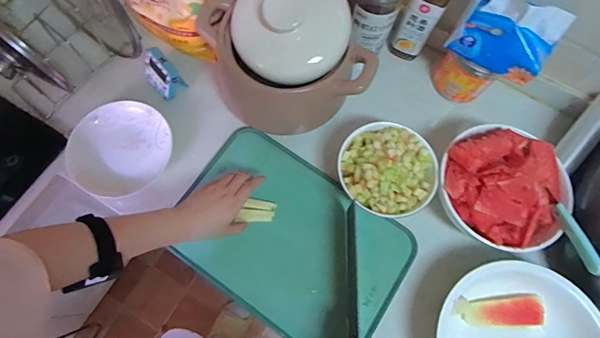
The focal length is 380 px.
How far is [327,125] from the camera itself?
0.663 m

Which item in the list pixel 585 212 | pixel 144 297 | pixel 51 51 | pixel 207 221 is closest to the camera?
pixel 207 221

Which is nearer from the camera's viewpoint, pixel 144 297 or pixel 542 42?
pixel 542 42

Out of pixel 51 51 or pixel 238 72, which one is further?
pixel 51 51

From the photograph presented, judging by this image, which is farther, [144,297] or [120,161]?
[144,297]

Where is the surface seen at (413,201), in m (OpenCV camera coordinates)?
(0.173, 0.049, 0.588)

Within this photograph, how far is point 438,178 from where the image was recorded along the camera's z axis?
583 mm

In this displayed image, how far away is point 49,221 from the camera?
628mm

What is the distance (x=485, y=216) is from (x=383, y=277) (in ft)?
0.587

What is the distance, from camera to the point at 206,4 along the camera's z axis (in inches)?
23.23

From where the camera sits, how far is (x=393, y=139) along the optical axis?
598 millimetres

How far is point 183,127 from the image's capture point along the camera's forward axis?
69.3 cm

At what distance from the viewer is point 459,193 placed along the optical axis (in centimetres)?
56.7

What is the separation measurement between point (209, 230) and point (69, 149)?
30.5 centimetres

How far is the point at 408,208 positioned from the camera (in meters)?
0.583

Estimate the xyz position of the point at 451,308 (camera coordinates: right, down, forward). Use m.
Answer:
(0.208, 0.191, 0.536)

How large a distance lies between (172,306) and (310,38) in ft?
3.467

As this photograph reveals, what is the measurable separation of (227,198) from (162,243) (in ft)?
0.346

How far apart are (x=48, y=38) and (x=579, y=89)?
97.7 cm

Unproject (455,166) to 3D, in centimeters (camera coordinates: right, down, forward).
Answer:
(23.7, -0.5, 58.2)

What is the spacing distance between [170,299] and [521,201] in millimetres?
1110

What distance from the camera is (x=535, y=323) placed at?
1.908ft

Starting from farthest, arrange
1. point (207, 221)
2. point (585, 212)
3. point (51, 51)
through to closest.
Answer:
1. point (51, 51)
2. point (585, 212)
3. point (207, 221)
